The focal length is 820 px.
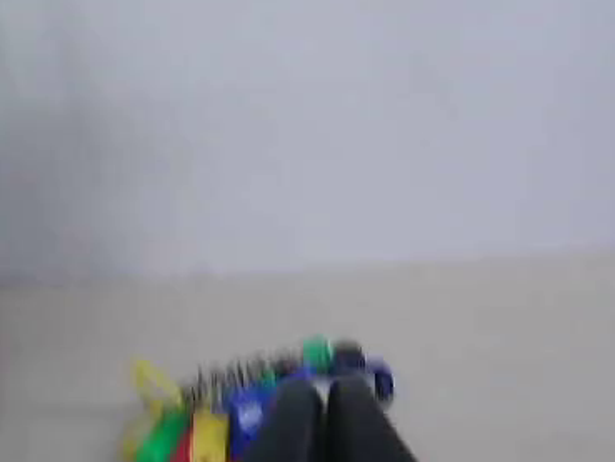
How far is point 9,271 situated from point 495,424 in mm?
480

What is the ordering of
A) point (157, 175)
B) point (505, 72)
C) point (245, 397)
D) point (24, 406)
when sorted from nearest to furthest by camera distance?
point (245, 397) < point (24, 406) < point (505, 72) < point (157, 175)

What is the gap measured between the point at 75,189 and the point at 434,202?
31.0 centimetres

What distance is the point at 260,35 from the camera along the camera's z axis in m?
0.65

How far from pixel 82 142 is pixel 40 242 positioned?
10.9cm

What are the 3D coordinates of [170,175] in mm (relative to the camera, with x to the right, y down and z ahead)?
(-117, -47, 705)

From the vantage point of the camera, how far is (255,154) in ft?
2.26

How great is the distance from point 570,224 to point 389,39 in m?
0.22

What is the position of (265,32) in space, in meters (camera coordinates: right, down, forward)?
(-0.033, -0.156, 0.647)

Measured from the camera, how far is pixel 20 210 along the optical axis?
73.8cm

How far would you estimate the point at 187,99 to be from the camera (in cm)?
67.6

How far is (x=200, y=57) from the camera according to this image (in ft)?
2.17

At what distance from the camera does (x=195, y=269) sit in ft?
2.43

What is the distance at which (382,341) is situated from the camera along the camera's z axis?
597mm

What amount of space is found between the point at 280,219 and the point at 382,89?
0.14 metres

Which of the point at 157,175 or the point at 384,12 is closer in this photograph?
the point at 384,12

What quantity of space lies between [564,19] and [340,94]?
7.08 inches

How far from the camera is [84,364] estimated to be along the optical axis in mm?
622

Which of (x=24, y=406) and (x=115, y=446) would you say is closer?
(x=115, y=446)

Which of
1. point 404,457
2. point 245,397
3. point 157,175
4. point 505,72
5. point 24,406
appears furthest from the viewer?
point 157,175

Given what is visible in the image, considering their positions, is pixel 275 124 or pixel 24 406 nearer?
pixel 24 406

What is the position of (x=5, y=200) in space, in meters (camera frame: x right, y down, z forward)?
(-0.266, -0.027, 0.736)

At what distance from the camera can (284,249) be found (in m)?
0.72
